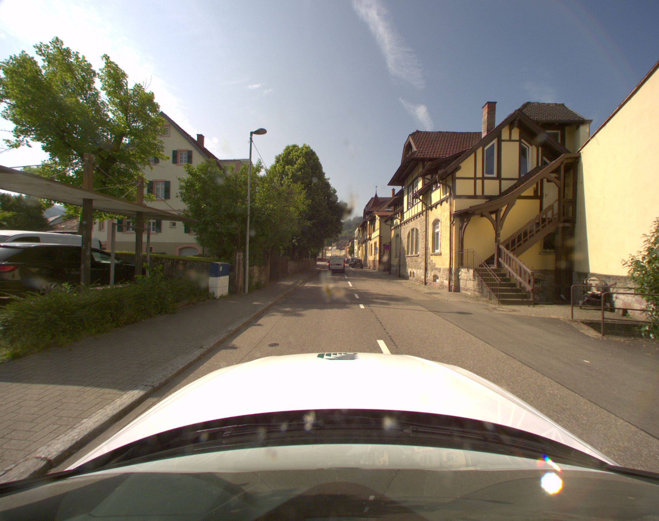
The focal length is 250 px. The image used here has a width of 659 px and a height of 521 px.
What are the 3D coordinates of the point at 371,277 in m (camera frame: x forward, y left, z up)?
(20.85, -3.17, -1.50)

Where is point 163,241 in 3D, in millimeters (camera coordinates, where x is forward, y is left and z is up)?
(22989, 15873, 1604)

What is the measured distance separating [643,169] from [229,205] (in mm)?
12371

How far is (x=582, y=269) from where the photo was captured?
9.93 metres

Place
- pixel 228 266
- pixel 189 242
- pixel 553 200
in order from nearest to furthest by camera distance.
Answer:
pixel 228 266 < pixel 553 200 < pixel 189 242

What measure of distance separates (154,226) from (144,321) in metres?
22.3

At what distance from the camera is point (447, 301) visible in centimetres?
914

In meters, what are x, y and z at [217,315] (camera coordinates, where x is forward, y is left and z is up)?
(5.93, 2.81, -1.35)

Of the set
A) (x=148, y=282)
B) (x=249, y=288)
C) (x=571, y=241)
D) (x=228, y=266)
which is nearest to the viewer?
(x=148, y=282)

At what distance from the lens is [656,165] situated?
5972mm

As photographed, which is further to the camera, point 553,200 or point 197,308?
point 553,200

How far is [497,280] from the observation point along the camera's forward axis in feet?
29.1

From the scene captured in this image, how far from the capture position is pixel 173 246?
22922 millimetres

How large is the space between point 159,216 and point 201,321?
5.14 meters

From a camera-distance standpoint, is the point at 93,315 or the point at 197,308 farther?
the point at 197,308

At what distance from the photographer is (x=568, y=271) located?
1072 cm

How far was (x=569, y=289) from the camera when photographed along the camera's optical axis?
10.7 meters

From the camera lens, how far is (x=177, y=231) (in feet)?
75.5

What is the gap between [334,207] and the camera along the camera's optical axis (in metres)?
27.0

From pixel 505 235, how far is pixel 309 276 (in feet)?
42.8

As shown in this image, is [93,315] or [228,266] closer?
[93,315]

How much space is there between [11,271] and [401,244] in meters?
20.8

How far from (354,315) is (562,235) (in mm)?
11854
